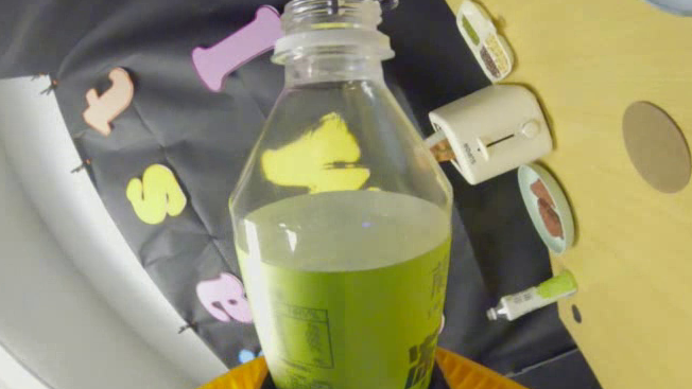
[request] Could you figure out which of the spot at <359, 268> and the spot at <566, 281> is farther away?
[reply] The spot at <566, 281>
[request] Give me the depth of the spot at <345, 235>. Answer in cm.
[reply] 7.5 cm
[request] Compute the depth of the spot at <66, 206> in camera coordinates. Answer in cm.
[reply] 115.5 cm
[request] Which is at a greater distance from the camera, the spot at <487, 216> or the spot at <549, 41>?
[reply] The spot at <487, 216>
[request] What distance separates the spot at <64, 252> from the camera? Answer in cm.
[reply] 124.0 cm
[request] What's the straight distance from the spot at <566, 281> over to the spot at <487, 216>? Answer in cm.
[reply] 28.5 cm
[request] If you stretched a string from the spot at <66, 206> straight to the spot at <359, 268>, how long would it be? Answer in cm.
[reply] 167.1 cm
